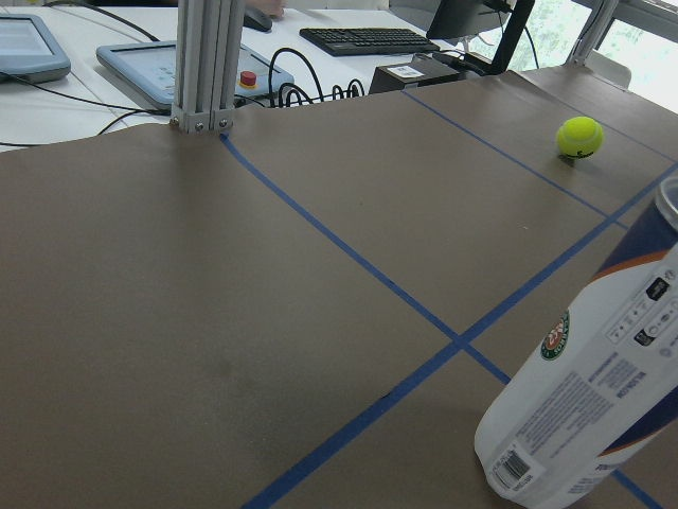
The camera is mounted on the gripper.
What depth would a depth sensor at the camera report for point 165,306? 14.5 in
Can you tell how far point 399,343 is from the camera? 15.7 in
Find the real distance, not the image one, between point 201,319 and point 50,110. 20.8 in
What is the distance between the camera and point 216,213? 18.4 in
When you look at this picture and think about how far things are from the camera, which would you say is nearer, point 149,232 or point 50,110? point 149,232
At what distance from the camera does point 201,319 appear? 14.4 in
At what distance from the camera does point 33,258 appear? 14.6 in
